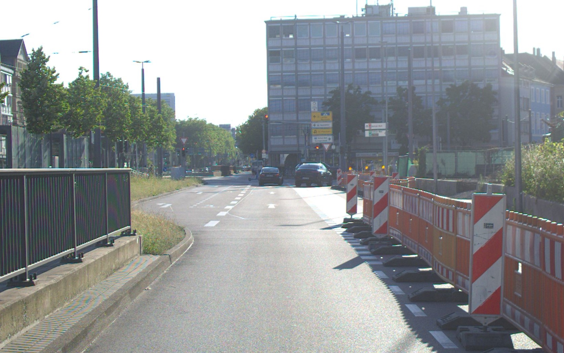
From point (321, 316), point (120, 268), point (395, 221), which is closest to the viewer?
point (321, 316)

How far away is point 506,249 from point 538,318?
71 centimetres

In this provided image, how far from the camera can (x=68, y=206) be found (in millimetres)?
11921

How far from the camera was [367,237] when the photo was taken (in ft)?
78.1

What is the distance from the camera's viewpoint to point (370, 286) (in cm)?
1457

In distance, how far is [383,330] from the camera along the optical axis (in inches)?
421

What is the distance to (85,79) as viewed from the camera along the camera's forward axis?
51994 millimetres

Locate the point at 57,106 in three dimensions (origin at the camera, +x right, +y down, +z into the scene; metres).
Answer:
(-8.18, -2.51, 41.91)

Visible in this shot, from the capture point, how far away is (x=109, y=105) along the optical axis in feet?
170

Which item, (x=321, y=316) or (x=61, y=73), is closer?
(x=321, y=316)

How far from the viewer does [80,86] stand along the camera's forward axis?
52012 millimetres

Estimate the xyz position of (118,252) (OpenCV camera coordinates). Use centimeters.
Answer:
(-202, 93, 1421)

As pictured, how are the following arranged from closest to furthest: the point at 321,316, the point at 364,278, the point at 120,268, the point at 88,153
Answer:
the point at 321,316
the point at 120,268
the point at 364,278
the point at 88,153

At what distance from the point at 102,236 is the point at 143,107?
192ft

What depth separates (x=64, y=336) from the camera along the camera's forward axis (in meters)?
9.35

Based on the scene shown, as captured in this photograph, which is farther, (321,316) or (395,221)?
(395,221)

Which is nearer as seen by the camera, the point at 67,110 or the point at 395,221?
the point at 395,221

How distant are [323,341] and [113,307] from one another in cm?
228

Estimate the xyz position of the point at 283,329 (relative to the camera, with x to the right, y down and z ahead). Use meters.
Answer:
(0.01, 1.42, 10.81)

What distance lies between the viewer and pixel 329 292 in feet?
45.5

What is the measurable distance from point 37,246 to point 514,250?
13.9 feet

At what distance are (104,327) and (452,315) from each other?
3746 mm

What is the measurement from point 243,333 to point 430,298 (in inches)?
122
